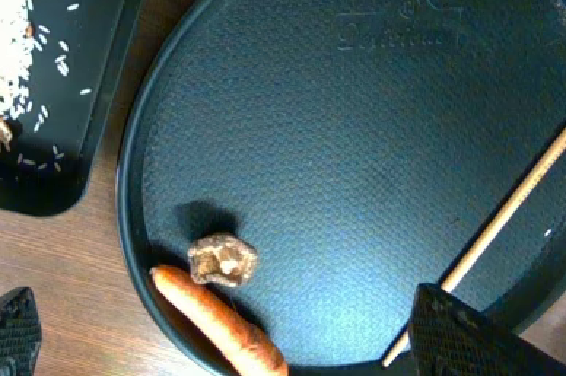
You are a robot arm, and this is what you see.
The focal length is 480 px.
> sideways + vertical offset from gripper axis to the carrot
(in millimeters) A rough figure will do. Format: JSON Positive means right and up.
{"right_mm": 10, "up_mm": -195}
